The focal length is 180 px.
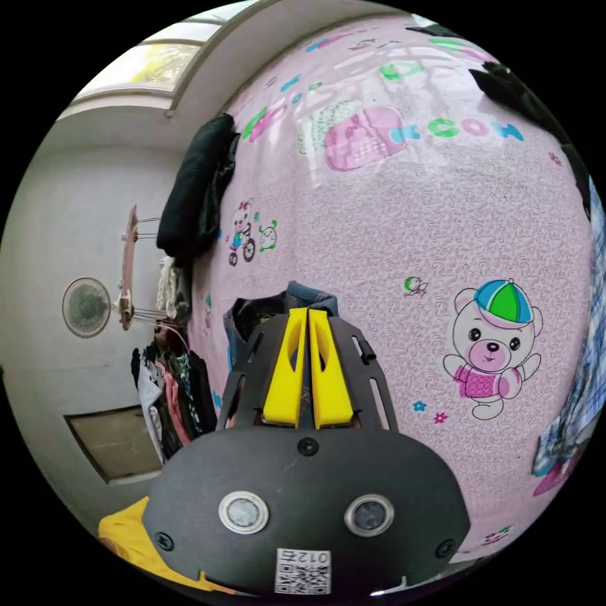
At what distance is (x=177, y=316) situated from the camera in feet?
2.524

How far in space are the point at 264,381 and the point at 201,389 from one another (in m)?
0.733

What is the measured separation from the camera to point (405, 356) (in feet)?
0.559

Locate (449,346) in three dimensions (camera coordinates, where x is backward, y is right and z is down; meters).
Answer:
(-0.139, 0.145, 0.039)

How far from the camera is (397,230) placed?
0.562ft

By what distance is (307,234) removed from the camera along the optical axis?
0.258 metres

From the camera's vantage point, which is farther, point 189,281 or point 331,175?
point 189,281

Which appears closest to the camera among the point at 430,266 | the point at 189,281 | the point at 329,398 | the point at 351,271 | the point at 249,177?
the point at 329,398

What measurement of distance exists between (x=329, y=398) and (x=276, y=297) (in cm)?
25.4

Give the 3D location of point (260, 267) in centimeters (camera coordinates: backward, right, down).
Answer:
(-34.0, -8.7, -8.1)

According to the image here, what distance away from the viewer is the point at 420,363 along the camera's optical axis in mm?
159

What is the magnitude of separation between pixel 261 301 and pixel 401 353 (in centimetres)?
25.3

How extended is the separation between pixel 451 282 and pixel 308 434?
18.2 cm

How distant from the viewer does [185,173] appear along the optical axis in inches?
15.70

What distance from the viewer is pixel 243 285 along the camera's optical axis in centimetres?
38.7

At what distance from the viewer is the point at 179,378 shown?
21.40 inches

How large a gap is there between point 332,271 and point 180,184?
59.5cm

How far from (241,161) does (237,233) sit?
0.873 feet

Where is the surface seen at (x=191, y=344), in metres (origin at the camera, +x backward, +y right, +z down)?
(-0.781, -0.573, 0.188)

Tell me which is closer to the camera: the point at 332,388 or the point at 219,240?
the point at 332,388

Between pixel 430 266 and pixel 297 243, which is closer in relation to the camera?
pixel 430 266

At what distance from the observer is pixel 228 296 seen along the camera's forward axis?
1.455ft

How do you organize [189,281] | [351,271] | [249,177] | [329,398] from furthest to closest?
[189,281] > [249,177] > [351,271] > [329,398]
